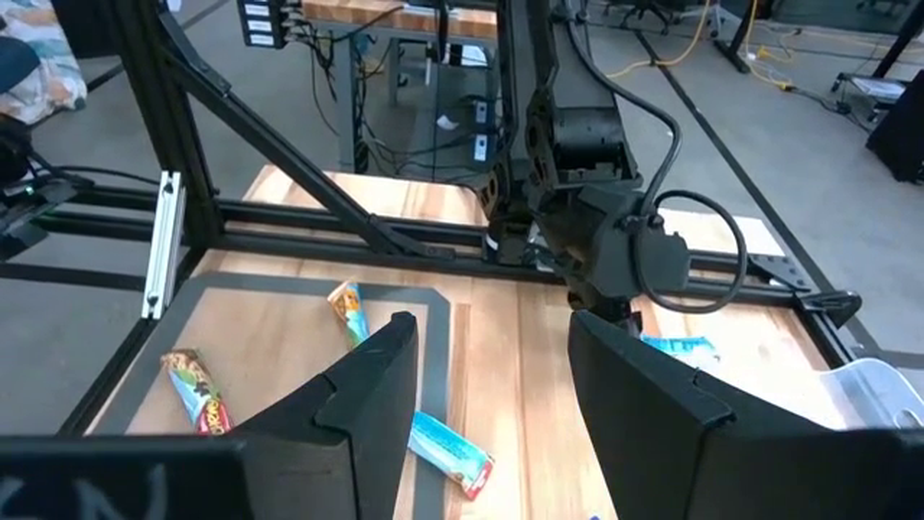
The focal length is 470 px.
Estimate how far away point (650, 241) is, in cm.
33.3
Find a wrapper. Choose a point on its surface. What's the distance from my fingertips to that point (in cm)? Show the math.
Where the fingertips would meet: pixel (504, 338), depth ≈ 10.9 cm
Wrapper: pixel (188, 373), depth ≈ 40.8 cm
Forward = object depth - fingertip depth = 40.8 - 10.9 = 29.9 cm
Right of the fingertips ≈ -24.7 cm
Down from the fingertips ≈ 8.2 cm
Straight-line distance = √(forward² + right² + down²) = √(29.9² + (-24.7)² + 8.2²) = 39.6 cm
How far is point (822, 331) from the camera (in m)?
0.537
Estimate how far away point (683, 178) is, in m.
2.448
